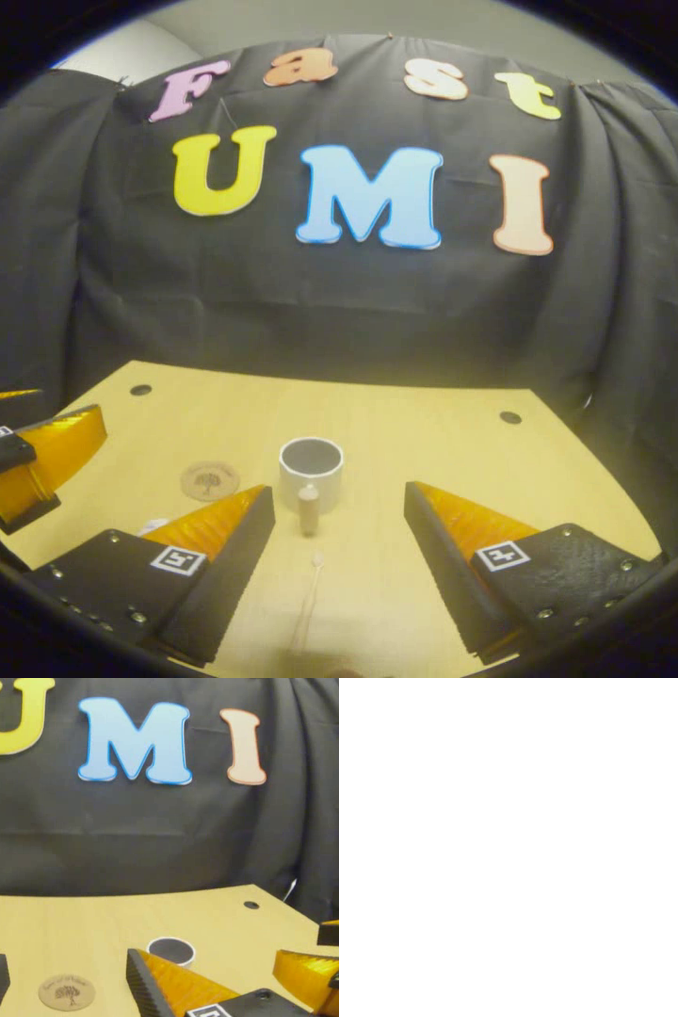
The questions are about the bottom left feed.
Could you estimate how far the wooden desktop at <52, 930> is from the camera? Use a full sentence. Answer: In this image, the depth of the wooden desktop at <52, 930> is roughly 53.6 centimeters.
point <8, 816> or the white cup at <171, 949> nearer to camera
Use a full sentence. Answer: Of point <8, 816> and the white cup at <171, 949>, the lower depth value goes to the white cup at <171, 949>.
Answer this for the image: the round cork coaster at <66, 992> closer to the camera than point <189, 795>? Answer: yep
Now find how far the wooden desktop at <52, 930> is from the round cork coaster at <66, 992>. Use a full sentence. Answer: The round cork coaster at <66, 992> and the wooden desktop at <52, 930> are 22.9 centimeters apart.
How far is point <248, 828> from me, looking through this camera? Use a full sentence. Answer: Looking through the camera, point <248, 828> is about 106.6 centimeters away.
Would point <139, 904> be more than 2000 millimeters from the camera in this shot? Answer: nope
